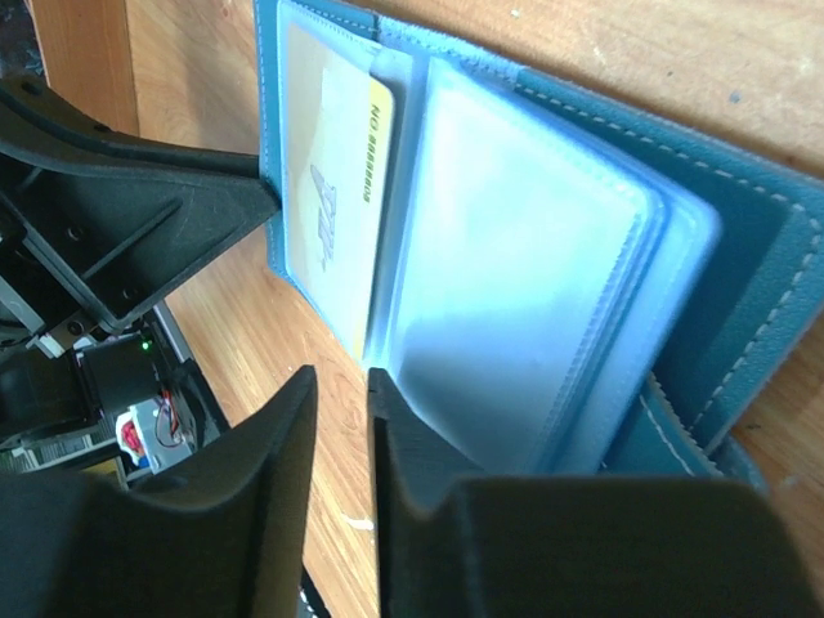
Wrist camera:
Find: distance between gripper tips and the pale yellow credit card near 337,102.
Approximately 7.1 cm.
